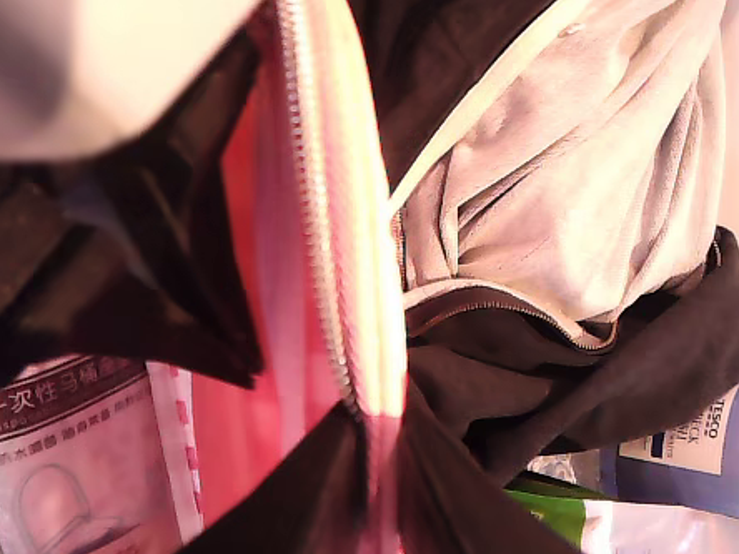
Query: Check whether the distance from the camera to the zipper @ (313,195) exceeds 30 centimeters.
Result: no
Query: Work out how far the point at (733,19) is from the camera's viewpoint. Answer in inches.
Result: 22.3 inches
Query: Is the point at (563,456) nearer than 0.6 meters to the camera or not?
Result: yes
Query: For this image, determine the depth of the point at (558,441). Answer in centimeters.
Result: 48.8 centimeters
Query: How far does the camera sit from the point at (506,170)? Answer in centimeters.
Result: 44.1 centimeters
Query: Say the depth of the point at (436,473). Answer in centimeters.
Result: 10.2 centimeters
